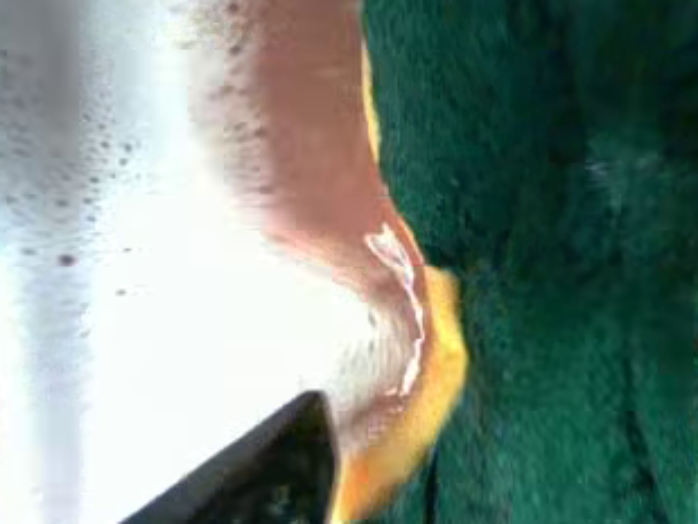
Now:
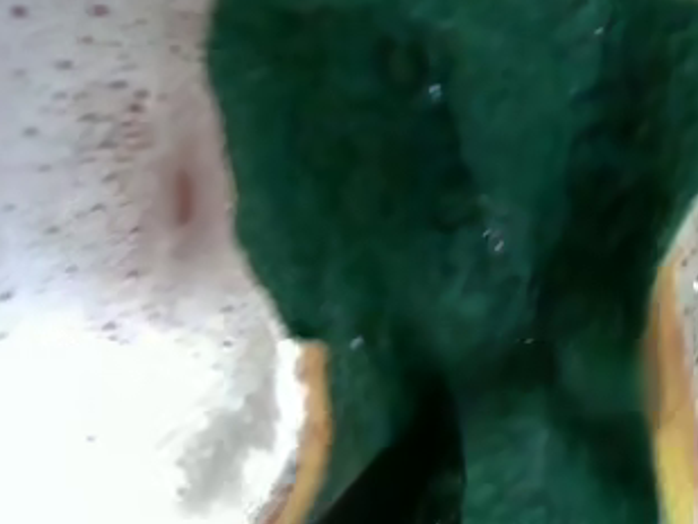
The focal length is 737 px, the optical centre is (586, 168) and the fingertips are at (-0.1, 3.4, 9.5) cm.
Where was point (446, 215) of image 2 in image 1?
[561, 150]
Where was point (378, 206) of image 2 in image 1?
[508, 140]
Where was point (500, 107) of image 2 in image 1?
[609, 56]
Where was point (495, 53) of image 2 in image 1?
[608, 8]
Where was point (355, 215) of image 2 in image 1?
[490, 147]
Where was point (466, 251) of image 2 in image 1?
[576, 184]
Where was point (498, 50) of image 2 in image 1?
[610, 6]
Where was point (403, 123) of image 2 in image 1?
[528, 67]
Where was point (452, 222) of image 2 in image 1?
[566, 156]
